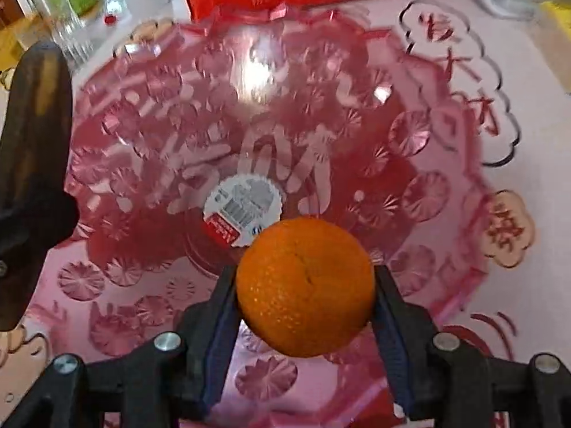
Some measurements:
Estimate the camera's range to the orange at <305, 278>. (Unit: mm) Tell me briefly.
Along the camera's viewing axis, the orange at <305, 278> is 93 millimeters out.

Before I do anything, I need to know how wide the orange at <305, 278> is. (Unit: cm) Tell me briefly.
The width across the orange at <305, 278> works out to 4.1 centimeters.

